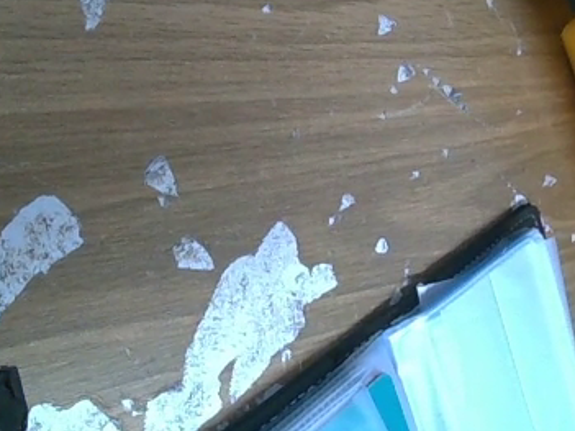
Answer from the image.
depth from camera for the spot at 444,231
Spell it out.
=> Twenty centimetres
Which object lies further away from the lens, the spot at 516,415 or the spot at 271,86?
=> The spot at 516,415
Which is at a greater distance from the camera, the spot at 143,163 or the spot at 497,313?
=> The spot at 497,313
Checking: how far is the spot at 516,415 from the spot at 497,313? Spell it out.
=> Three centimetres
Compute the depth of the spot at 123,340 in camera coordinates. Spell it out.
=> Fourteen centimetres
